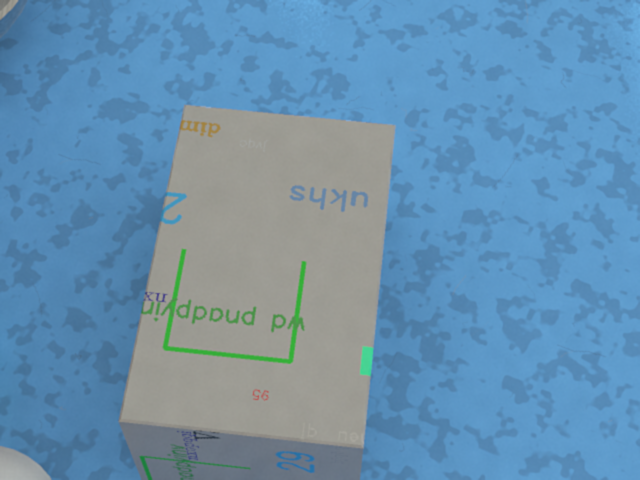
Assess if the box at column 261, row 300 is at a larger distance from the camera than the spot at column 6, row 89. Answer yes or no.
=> no
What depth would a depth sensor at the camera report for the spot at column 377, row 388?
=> Approximately 464 mm.
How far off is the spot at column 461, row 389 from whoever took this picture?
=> It's roughly 464 mm from the lens.
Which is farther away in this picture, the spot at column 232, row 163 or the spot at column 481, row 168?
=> The spot at column 481, row 168 is more distant.
